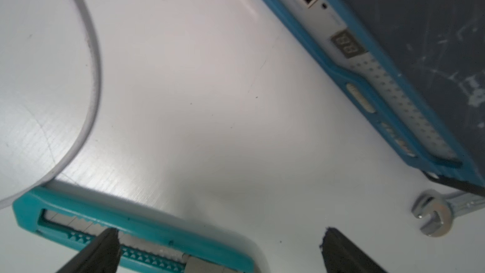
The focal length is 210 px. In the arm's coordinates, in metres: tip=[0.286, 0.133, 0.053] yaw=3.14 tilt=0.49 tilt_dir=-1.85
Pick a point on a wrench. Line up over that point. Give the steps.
Wrench: at (444, 206)
Where the gripper would land: (211, 202)
Gap right in the image ≈ 0.164 m
Gap up in the image ≈ -0.007 m
Image right, in the arm's axes = (cos(yaw), sin(yaw)) = (cos(3.14), sin(3.14)) = (-1.000, 0.002)
Image up, in the arm's axes = (-sin(yaw), cos(yaw)) = (-0.002, -1.000)
Move = gap right · image right + gap up · image up = 0.164 · (-1.000, 0.002) + (-0.007) · (-0.002, -1.000) = (-0.164, 0.007) m
Target = tip + move = (0.286, 0.133) + (-0.164, 0.007) = (0.122, 0.140) m
Length of the move = √((-0.164)² + 0.007²) = 0.164 m
Lined up before moving (within 0.02 m)? 0.164 ≥ 0.02, so no
